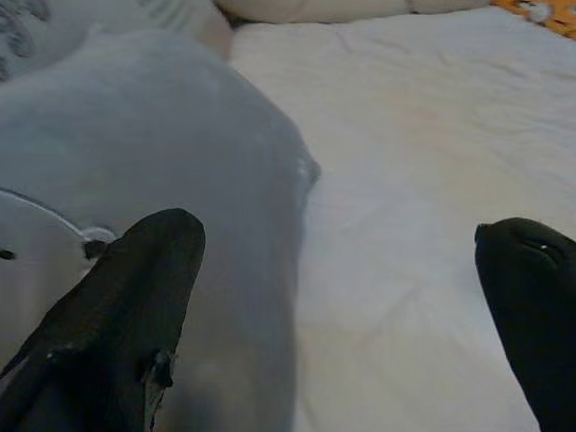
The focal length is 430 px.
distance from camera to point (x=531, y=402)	8 centimetres
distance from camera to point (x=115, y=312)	6 centimetres
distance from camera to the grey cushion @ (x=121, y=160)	21 centimetres
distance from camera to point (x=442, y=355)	31 centimetres
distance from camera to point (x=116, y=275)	7 centimetres
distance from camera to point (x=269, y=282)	25 centimetres
